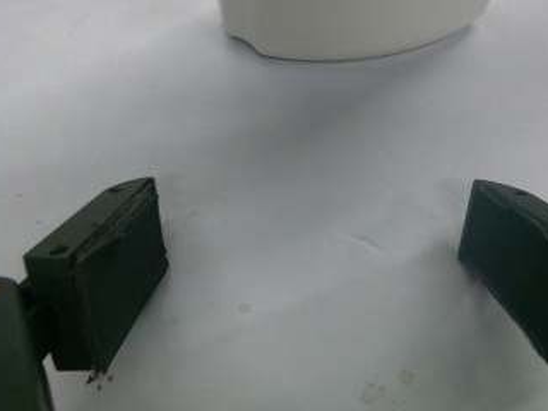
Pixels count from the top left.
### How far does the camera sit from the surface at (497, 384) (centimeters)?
The surface at (497, 384) sits about 8.8 cm away.

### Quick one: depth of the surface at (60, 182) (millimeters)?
The depth is 115 mm.

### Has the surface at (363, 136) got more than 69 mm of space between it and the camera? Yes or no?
Yes.

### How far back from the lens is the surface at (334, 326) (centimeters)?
Roughly 9.5 cm from the viewpoint.

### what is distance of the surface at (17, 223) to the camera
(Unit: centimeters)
I'd estimate 10.9 cm.

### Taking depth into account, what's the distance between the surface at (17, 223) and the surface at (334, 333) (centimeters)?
About 9.4 cm apart.

